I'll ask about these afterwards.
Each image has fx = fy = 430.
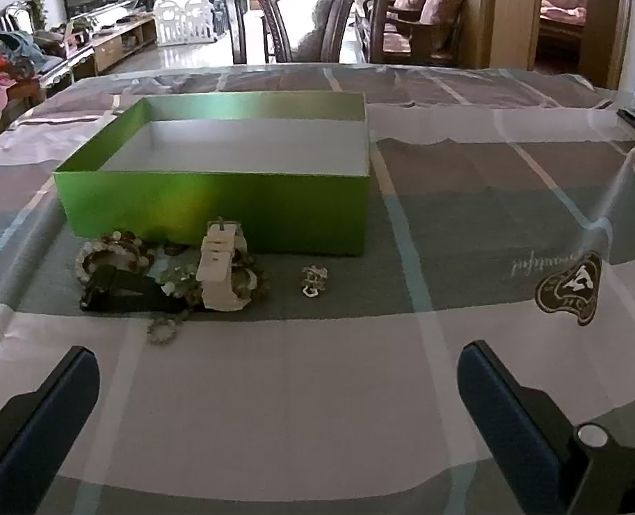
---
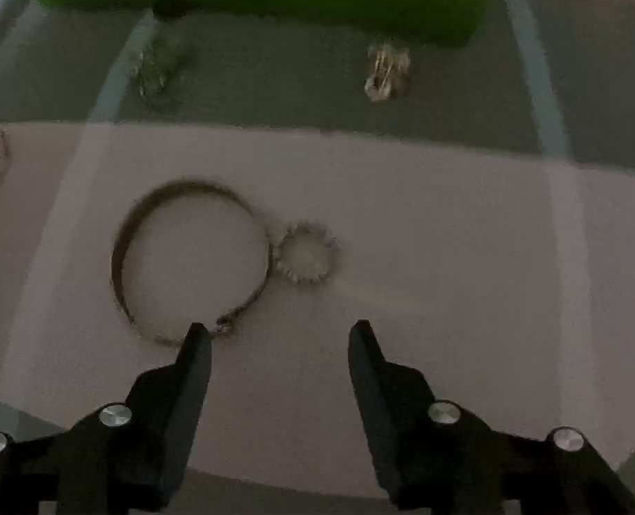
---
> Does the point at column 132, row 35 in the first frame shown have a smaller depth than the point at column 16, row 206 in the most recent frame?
No.
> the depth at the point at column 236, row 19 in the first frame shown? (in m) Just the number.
1.03
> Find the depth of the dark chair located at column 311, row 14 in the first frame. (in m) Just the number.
1.02
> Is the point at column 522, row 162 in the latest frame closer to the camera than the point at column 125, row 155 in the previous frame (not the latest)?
Yes.
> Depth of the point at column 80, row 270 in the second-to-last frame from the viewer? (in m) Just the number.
0.33
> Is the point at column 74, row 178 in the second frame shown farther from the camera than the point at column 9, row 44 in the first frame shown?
No.
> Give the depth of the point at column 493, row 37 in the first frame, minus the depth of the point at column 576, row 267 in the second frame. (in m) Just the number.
1.83
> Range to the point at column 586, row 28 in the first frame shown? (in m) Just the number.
2.51
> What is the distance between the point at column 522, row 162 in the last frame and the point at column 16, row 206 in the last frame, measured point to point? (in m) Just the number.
0.23
